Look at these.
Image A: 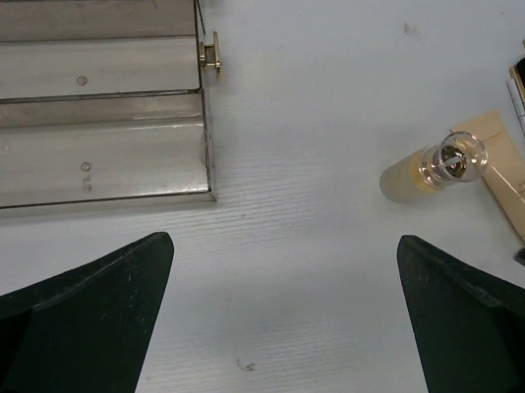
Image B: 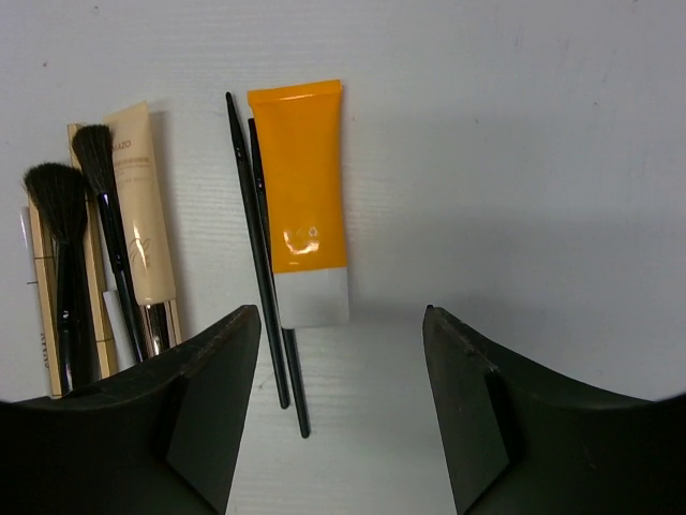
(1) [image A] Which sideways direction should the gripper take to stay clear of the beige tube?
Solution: left
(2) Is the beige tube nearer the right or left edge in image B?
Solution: left
